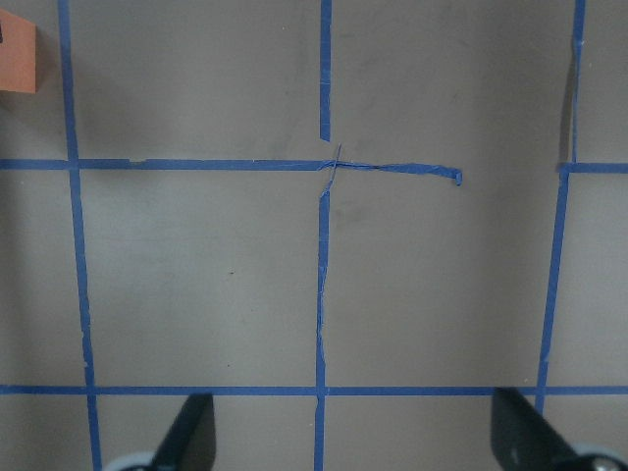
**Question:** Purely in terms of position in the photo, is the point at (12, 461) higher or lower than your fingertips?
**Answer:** Lower.

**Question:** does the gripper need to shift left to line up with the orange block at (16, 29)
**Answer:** Yes.

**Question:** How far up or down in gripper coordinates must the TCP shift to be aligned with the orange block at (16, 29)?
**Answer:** 0.214 metres up.

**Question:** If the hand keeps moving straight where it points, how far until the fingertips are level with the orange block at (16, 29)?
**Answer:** 0.259 metres.

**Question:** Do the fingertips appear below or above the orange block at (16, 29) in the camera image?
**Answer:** Below.

